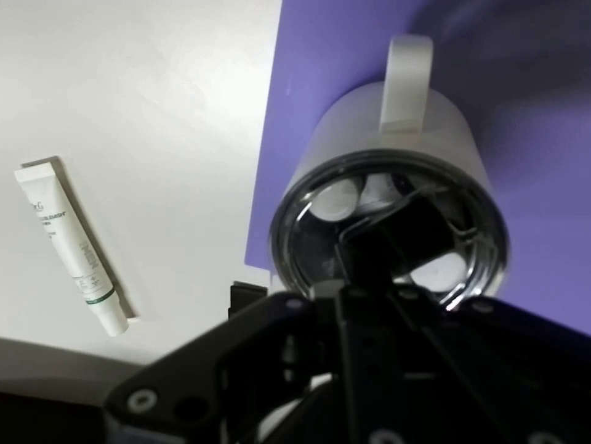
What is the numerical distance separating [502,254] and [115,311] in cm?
29.0

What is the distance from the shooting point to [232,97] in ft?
0.830

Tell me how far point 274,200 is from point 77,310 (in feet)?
0.713

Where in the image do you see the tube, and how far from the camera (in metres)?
(70, 246), 0.316 metres

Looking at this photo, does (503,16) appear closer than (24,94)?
Yes

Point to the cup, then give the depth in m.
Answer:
(442,126), 0.177 m

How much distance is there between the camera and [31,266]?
1.186ft

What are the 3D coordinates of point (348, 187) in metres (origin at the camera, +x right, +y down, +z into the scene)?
(0.019, -0.013, 0.166)

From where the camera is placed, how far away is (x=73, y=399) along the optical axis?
0.450m

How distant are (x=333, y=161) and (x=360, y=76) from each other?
9.4cm

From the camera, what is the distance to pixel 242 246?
1.005ft

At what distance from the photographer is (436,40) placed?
0.713 ft

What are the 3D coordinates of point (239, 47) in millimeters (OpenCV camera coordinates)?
(-30, -92, 239)

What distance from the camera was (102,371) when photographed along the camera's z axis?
1.362ft

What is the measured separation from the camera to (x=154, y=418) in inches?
3.15

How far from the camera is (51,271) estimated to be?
14.16 inches

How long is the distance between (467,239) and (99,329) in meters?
0.332

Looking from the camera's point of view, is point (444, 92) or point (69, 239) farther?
point (69, 239)

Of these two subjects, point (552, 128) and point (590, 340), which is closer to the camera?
point (590, 340)
